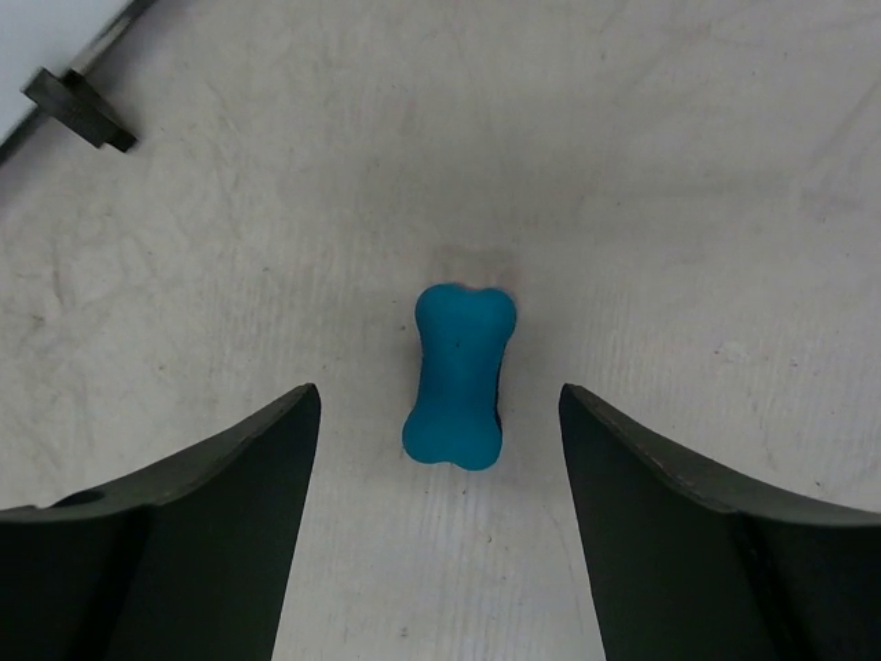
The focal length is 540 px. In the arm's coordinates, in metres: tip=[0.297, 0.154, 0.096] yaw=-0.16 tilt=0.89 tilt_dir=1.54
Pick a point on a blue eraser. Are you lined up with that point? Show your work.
Blue eraser: at (465, 324)
Where the gripper would land if it went straight down: (462, 383)
Error right in the picture ≈ 0.001 m
Error up in the picture ≈ 0.023 m
Picture right, in the arm's axes = (cos(yaw), sin(yaw)) = (cos(-0.16), sin(-0.16)) = (0.987, -0.159)
Picture up, in the arm's axes = (-sin(yaw), cos(yaw)) = (0.159, 0.987)
Move = error right × picture right + error up × picture up = 0.001 × (0.987, -0.159) + 0.023 × (0.159, 0.987) = (0.005, 0.023) m
Target = tip + move = (0.297, 0.154) + (0.005, 0.023) = (0.302, 0.177) m
Length of the move = √(0.005² + 0.023²) = 0.024 m
Lined up (within 0.02 m)? 0.024 ≥ 0.02, so no
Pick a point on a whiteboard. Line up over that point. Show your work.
Whiteboard: at (44, 33)
Where the gripper would land if it went straight down: (462, 383)
Error right in the picture ≈ -0.164 m
Error up in the picture ≈ 0.138 m
Picture right, in the arm's axes = (cos(yaw), sin(yaw)) = (cos(-0.16), sin(-0.16)) = (0.987, -0.159)
Picture up, in the arm's axes = (-sin(yaw), cos(yaw)) = (0.159, 0.987)
Move = error right × picture right + error up × picture up = -0.164 × (0.987, -0.159) + 0.138 × (0.159, 0.987) = (-0.140, 0.162) m
Target = tip + move = (0.297, 0.154) + (-0.140, 0.162) = (0.157, 0.316) m
Length of the move = √((-0.140)² + 0.162²) = 0.214 m
Lined up before moving (within 0.02 m)? 0.214 ≥ 0.02, so no
